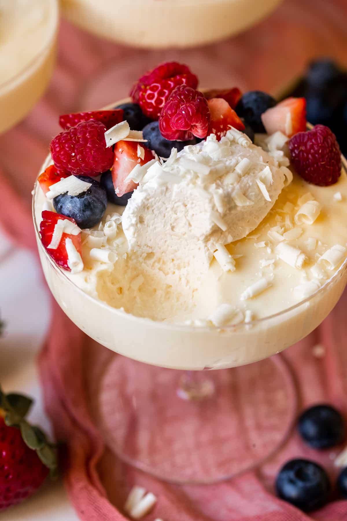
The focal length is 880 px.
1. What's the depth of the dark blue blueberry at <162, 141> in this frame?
~26.5 cm
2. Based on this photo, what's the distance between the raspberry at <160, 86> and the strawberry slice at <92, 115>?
~2.3 cm
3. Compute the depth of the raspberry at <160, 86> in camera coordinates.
~27.4 cm
